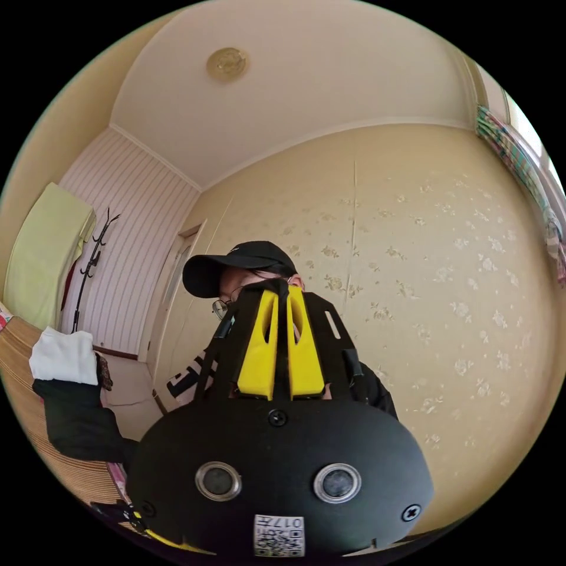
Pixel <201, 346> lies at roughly 1116 mm from the camera.
